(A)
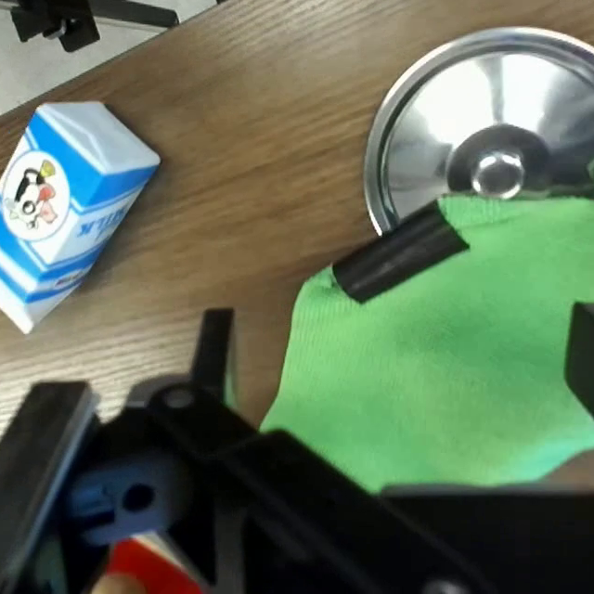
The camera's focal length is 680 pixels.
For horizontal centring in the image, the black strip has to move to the left.
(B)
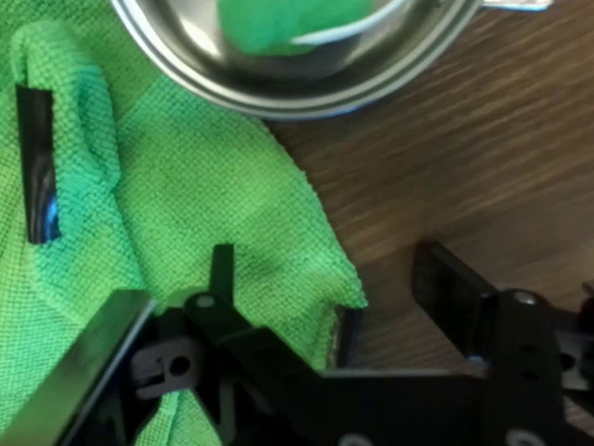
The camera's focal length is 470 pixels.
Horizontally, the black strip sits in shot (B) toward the left.
